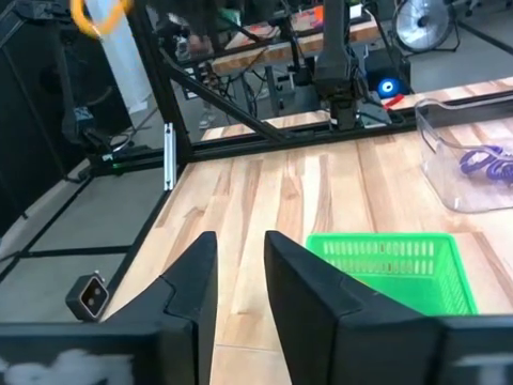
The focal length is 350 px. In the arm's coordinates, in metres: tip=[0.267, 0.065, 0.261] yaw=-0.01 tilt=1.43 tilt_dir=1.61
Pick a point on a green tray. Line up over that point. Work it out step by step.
Green tray: at (406, 263)
Where the gripper would land: below the image
Gap right in the image ≈ 0.139 m
Gap up in the image ≈ 0.219 m
Image right, in the arm's axes = (cos(yaw), sin(yaw)) = (cos(-0.01), sin(-0.01)) = (1.000, -0.010)
Image up, in the arm's axes = (-sin(yaw), cos(yaw)) = (0.010, 1.000)
Move = gap right * image right + gap up * image up = 0.139 * (1.000, -0.010) + 0.219 * (0.010, 1.000) = (0.141, 0.218) m
Goal = tip + move = (0.267, 0.065) + (0.141, 0.218) = (0.408, 0.283) m
Length of the move = sqrt(0.141^2 + 0.218^2) = 0.260 m
Lined up before the move (within 0.02 m)? 0.260 >= 0.02, so no
